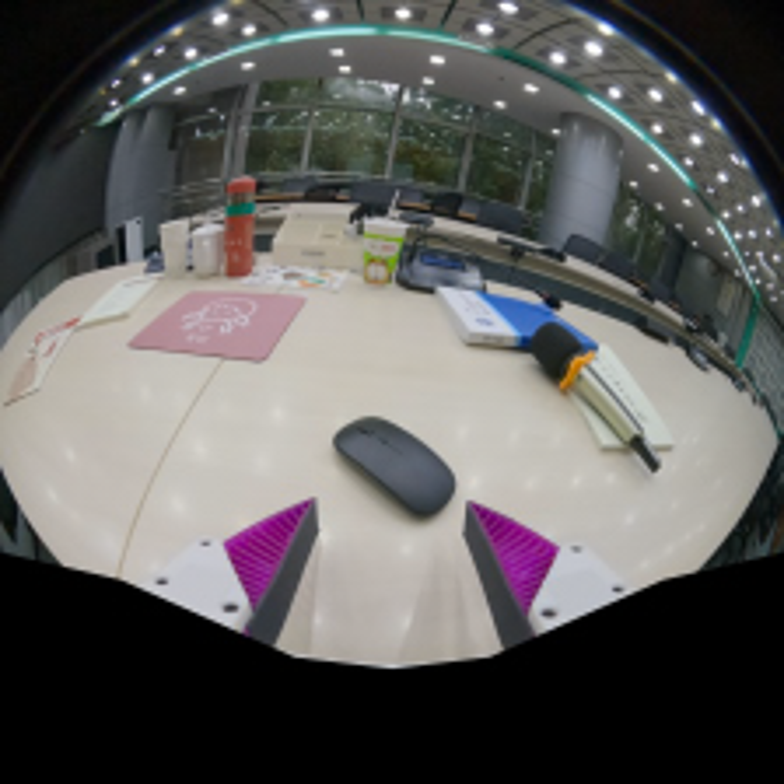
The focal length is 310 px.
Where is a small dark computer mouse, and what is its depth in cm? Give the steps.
Position in the image: (383, 449)
Opposite edges: (350, 424), (446, 500)
Size in the image = sqrt((446 - 350)^2 + (500 - 424)^2) = 122 px
Real size ≈ 10.4 cm
Distance = focal length * real size / size in the image = 310 * 10.4 / 122 = 26.4 cm
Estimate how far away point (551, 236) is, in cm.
329.1
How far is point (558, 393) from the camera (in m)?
0.397
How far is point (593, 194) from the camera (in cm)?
258.3
